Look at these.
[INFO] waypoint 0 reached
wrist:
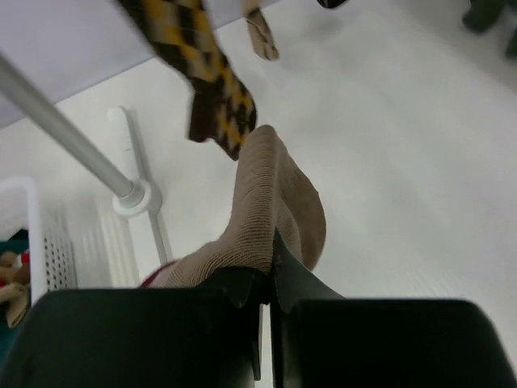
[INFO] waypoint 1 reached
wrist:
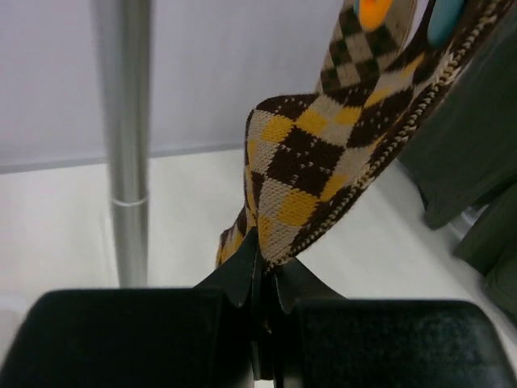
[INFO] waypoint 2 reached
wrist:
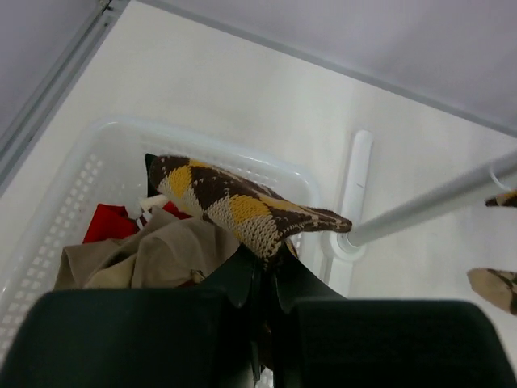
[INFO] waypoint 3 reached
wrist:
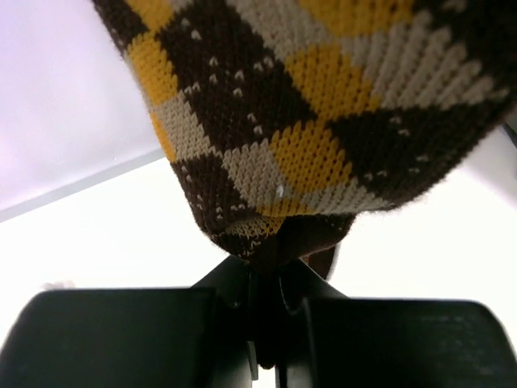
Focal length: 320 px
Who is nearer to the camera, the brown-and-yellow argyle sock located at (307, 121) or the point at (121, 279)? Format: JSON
{"estimate": "brown-and-yellow argyle sock located at (307, 121)"}
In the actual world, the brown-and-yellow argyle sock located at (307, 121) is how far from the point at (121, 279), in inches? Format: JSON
{"estimate_in": 13}
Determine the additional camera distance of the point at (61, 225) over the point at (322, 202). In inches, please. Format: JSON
{"estimate_in": 12}
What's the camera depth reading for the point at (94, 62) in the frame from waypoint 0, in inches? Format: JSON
{"estimate_in": 23}
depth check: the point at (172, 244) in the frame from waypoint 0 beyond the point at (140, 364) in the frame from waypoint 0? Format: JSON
{"estimate": true}
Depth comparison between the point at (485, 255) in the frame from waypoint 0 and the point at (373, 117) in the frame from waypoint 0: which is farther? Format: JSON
{"estimate": "point at (373, 117) in the frame from waypoint 0"}
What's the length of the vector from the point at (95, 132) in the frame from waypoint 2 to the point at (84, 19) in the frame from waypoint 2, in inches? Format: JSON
{"estimate_in": 13}
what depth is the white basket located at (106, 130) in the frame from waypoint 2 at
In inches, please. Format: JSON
{"estimate_in": 13}
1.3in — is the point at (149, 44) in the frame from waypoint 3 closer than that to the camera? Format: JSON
{"estimate": false}
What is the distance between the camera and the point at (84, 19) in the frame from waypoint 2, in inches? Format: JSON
{"estimate_in": 21}
